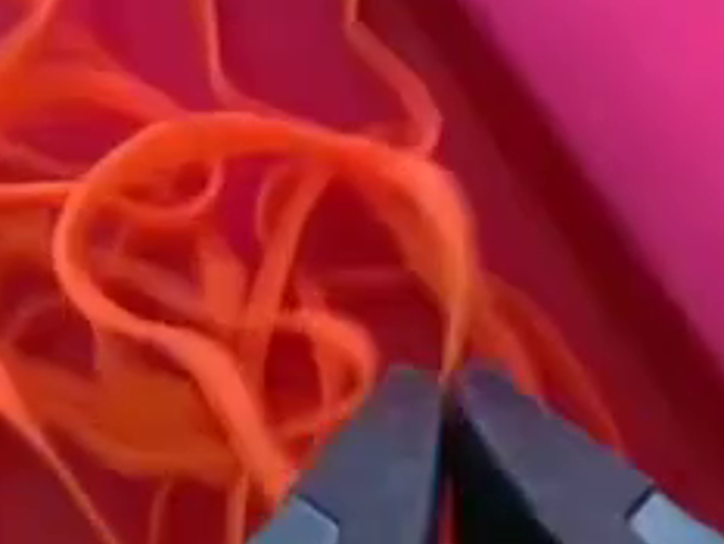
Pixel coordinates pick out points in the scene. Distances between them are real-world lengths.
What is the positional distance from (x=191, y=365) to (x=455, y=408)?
52 mm

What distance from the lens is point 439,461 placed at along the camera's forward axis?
3.25 inches

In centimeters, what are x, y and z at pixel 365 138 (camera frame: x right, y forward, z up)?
(0.0, 15.6, 2.1)

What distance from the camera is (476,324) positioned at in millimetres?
145

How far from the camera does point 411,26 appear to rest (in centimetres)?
16.2

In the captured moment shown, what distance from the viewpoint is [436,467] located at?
80 millimetres

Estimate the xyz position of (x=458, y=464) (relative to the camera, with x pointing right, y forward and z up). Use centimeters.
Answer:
(0.8, 9.0, -1.7)

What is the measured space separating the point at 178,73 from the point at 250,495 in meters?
0.067

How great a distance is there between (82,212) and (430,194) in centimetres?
4.8

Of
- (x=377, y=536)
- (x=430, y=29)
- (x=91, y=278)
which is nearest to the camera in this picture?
(x=377, y=536)

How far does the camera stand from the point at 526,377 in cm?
14.6

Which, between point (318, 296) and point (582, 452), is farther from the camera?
point (318, 296)

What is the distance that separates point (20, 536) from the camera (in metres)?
0.143

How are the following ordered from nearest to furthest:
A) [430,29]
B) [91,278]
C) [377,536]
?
[377,536] → [91,278] → [430,29]

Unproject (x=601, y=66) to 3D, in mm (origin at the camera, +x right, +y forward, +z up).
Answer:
(32, 136, 28)

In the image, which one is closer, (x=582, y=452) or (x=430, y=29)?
(x=582, y=452)

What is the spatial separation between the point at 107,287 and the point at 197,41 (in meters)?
0.044

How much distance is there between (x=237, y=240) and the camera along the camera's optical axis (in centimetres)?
14.7

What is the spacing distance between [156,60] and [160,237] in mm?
32

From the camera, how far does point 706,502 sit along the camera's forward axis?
0.486 feet

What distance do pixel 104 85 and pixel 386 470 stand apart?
0.097 metres

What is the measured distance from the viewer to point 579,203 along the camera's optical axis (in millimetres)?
154

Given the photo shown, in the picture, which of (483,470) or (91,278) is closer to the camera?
(483,470)
